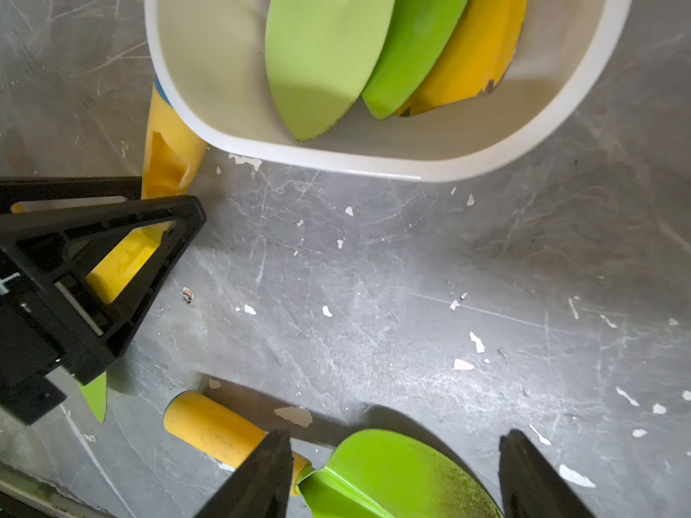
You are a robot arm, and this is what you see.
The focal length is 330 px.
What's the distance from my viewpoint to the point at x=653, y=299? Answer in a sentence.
In camera coordinates, the point at x=653, y=299 has a depth of 0.128 metres.
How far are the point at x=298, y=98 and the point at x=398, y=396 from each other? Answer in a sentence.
A straight line from the point at x=298, y=98 to the point at x=398, y=396 would be 0.154 metres long.
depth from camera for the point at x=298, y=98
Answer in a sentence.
The z-distance from the camera to the point at x=298, y=98 is 0.164 metres.
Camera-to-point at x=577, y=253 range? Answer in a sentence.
The photo places the point at x=577, y=253 at a depth of 0.139 metres.
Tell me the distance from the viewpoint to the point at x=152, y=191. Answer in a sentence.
The point at x=152, y=191 appears at a camera distance of 0.198 metres.
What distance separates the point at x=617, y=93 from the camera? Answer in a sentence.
In this image, the depth of the point at x=617, y=93 is roughly 0.126 metres.
